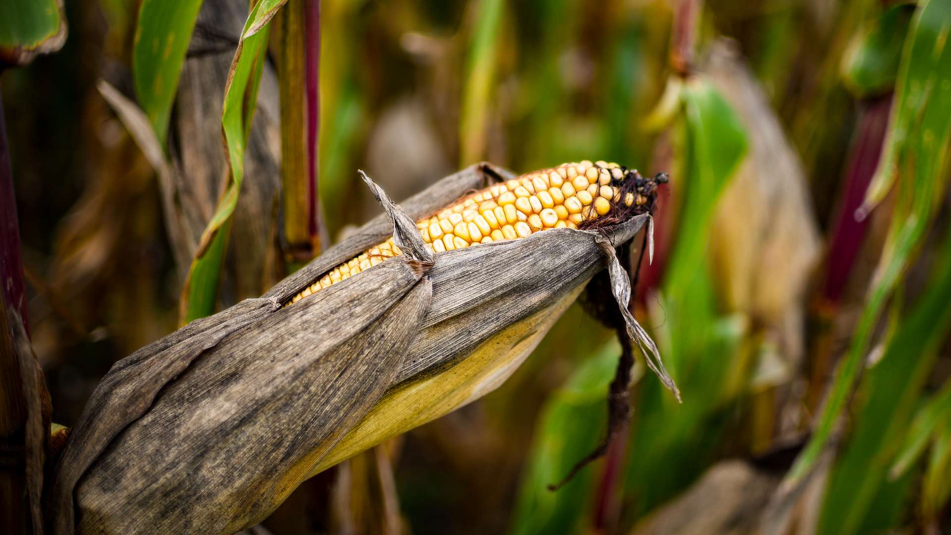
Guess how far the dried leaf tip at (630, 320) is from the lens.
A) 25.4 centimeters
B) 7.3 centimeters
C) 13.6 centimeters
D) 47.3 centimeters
A) 25.4 centimeters
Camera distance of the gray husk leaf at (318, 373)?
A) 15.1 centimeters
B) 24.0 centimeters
B) 24.0 centimeters
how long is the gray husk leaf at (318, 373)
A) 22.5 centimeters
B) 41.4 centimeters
A) 22.5 centimeters
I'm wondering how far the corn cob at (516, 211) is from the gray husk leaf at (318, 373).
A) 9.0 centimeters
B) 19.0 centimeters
A) 9.0 centimeters
